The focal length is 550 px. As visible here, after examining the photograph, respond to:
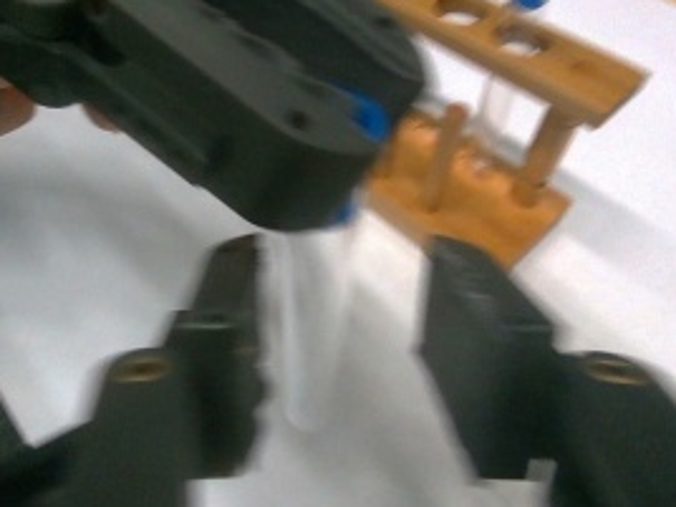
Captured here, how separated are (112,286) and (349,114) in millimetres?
193

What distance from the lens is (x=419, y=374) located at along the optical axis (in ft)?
0.744

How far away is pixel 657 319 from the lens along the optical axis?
10.00 inches

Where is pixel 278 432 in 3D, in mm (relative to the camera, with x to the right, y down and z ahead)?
(-23, 68, 207)

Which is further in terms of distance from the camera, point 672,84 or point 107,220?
point 672,84

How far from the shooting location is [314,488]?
0.196m

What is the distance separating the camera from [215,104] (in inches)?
2.90

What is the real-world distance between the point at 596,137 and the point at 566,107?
133mm

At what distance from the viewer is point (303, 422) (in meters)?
0.209

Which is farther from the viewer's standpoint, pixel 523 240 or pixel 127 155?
pixel 127 155

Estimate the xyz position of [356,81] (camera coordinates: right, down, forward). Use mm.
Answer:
(3, -27, 86)

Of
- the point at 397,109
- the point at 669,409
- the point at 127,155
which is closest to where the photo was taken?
the point at 669,409

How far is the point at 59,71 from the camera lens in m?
0.075

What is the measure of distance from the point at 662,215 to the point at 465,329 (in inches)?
10.11

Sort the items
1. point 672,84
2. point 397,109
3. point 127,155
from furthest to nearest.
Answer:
1. point 672,84
2. point 127,155
3. point 397,109

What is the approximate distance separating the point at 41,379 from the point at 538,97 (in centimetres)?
22.4

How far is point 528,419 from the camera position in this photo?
0.077 m

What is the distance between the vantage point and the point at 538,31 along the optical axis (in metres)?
0.227

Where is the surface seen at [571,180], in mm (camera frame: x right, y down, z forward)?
(124, -39, 304)

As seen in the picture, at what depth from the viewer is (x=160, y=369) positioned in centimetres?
6.8

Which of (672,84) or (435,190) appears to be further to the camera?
(672,84)

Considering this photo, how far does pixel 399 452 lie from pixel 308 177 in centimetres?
15.8
